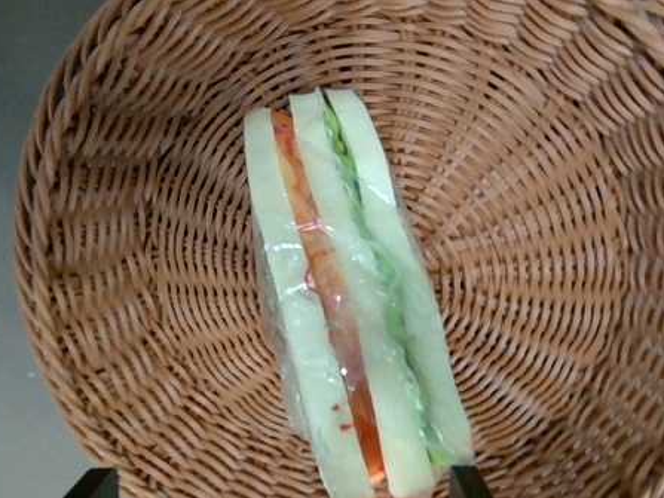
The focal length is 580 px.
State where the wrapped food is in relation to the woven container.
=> The wrapped sandwich is lying inside the woven basket.
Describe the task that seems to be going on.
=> The gripper seems to be picking up a sandwich from a basket or placing it there.
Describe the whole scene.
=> A sandwich in clear plastic wrap lies in a round, brown woven basket on a grey surface. The sandwich has pale bread with layers of orange-red and green filling. Dark gripper tips are visible at the bottom edge of the photo.
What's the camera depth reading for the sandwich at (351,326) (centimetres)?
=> 19.0
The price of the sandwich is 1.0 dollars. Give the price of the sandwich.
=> 1.0 dollars
